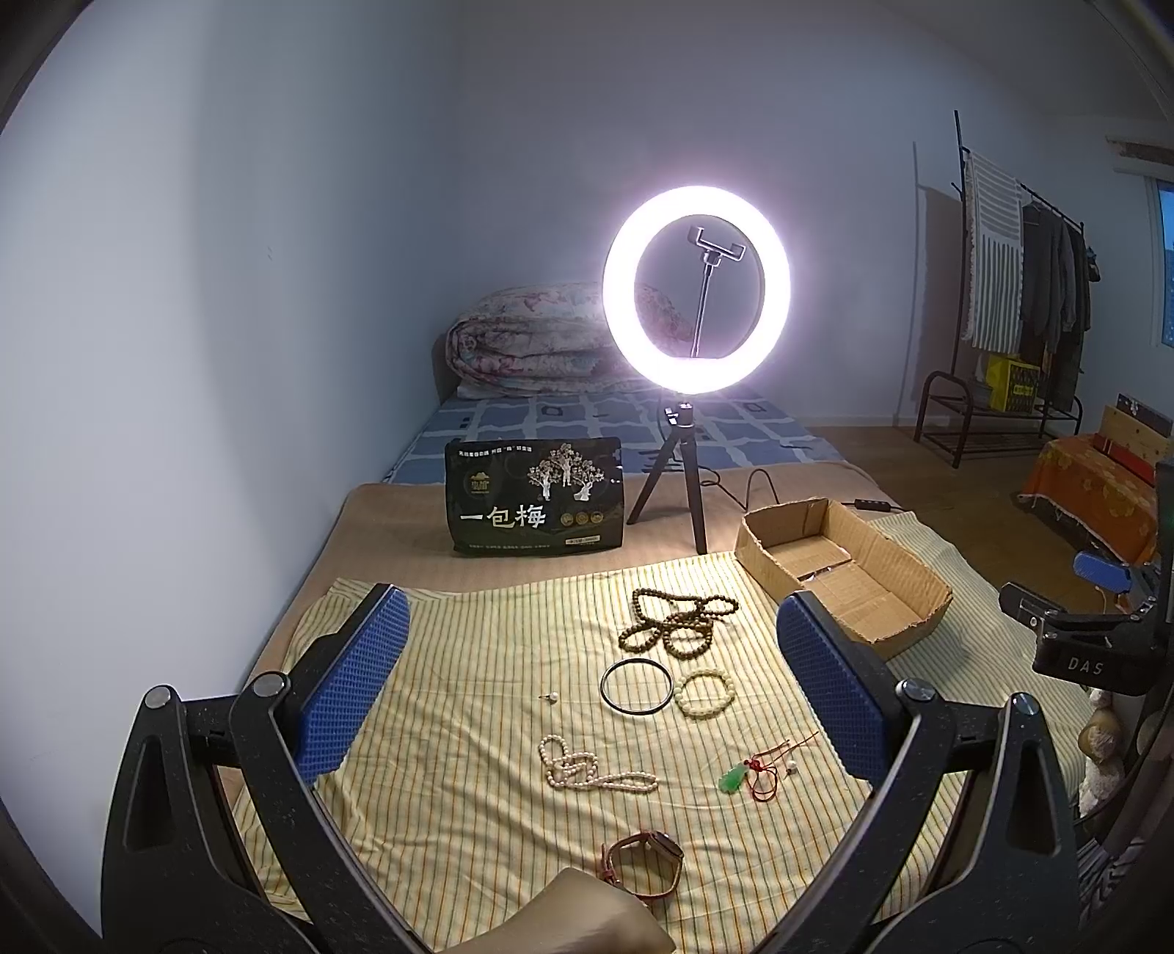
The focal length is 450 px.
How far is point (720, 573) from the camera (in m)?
0.549
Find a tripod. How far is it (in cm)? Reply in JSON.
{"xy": [682, 435], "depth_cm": 59.3}
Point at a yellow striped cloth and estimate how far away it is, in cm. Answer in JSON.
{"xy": [442, 800], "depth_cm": 27.5}
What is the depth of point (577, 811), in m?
0.276
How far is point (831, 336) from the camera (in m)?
1.845
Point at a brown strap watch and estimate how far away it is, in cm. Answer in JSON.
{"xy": [654, 839], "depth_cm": 23.7}
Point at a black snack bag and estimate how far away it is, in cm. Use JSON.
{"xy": [515, 498], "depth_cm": 58.4}
